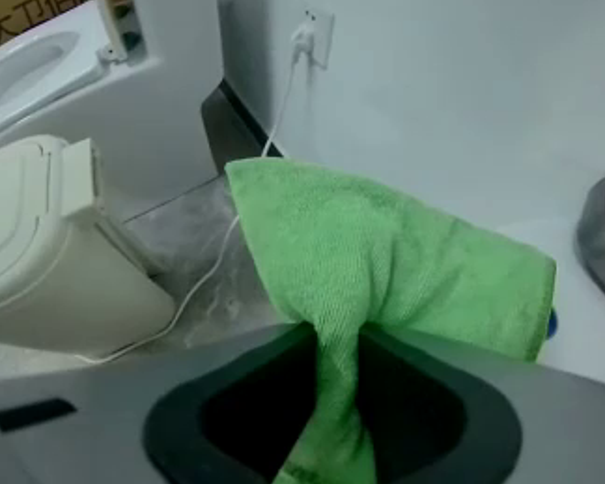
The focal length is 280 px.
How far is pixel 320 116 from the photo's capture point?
0.436m

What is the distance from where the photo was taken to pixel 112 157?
474 mm

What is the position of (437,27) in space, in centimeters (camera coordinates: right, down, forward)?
(11.4, -18.4, 18.2)

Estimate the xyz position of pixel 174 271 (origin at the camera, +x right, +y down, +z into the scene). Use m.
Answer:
(-0.294, 0.073, 0.643)

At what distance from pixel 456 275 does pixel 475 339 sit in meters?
0.030

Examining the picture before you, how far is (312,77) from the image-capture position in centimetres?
39.3

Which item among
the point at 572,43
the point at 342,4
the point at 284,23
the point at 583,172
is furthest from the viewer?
the point at 284,23

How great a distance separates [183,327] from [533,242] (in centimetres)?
63.4

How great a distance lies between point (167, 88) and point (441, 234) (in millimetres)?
496

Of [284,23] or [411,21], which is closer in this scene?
[411,21]

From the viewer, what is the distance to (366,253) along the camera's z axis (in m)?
0.107

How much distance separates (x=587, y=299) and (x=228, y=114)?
0.924 meters

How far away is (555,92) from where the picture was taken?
134 millimetres

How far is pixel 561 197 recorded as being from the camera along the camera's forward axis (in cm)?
17.2

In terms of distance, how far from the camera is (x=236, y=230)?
0.682 metres

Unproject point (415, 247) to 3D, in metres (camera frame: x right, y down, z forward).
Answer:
(0.046, 0.003, 0.110)

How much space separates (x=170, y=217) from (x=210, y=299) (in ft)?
0.778

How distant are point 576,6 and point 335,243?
21.1 cm

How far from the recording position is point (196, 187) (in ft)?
2.321

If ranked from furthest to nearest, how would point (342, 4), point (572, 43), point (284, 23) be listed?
point (284, 23)
point (342, 4)
point (572, 43)

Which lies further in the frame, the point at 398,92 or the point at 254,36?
the point at 254,36

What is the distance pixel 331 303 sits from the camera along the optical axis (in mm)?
106
